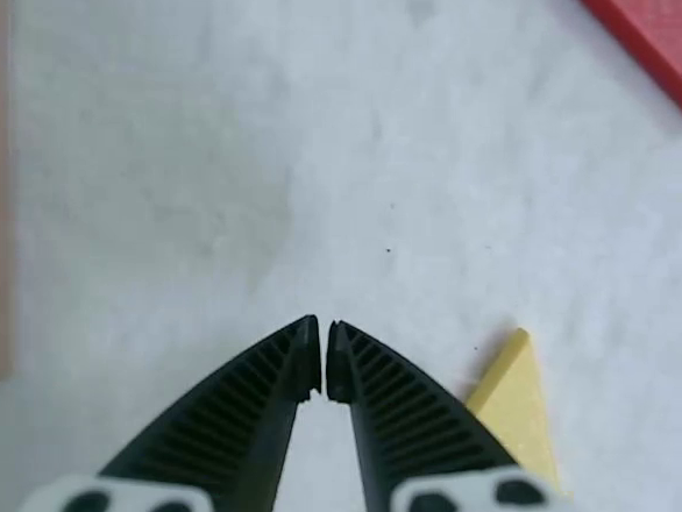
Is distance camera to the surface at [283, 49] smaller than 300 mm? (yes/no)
Yes

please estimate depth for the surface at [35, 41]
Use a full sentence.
The distance between the lens and the surface at [35, 41] is 148 mm.

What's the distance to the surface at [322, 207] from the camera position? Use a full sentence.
The surface at [322, 207] lies at roughly 158 mm from the camera.

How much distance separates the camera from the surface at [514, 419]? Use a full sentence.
From the lens, the surface at [514, 419] is about 166 mm away.

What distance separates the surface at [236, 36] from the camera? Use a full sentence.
From the lens, the surface at [236, 36] is about 149 mm away.

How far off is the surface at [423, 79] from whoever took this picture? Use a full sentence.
From the viewpoint of this photo, the surface at [423, 79] is 153 mm away.

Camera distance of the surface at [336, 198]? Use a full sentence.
In this image, the depth of the surface at [336, 198] is roughly 158 mm.

